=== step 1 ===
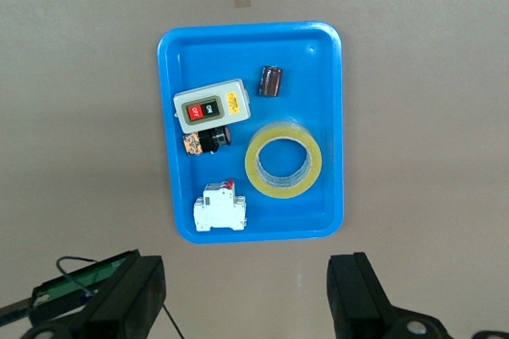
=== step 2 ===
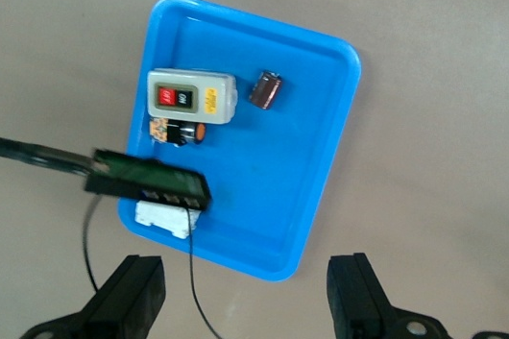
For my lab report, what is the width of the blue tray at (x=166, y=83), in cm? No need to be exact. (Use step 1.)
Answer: 26cm or so.
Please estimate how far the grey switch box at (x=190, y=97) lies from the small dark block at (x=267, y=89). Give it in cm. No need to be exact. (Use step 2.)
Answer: Around 9cm, point to point.
